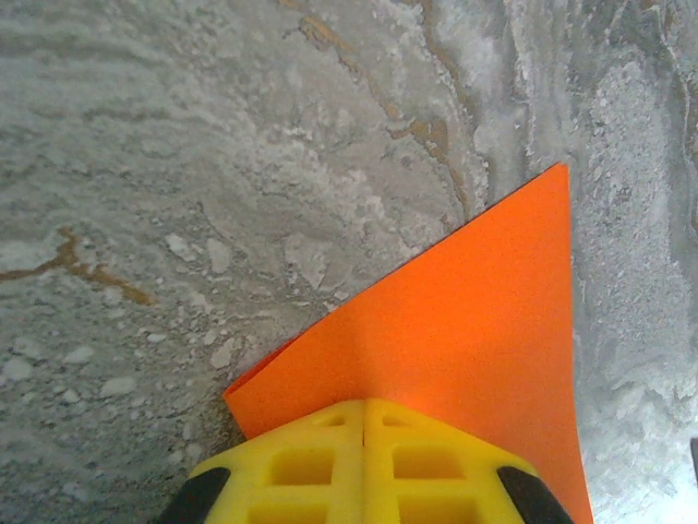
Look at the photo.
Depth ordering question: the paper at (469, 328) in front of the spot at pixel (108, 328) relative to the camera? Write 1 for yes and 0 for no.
0
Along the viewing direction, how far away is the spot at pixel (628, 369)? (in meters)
0.177 m
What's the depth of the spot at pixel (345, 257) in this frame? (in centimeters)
7.9 cm
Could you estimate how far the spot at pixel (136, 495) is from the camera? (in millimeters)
69 mm
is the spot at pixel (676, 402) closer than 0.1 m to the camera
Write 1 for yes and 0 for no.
0
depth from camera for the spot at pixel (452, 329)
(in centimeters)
10.1 cm
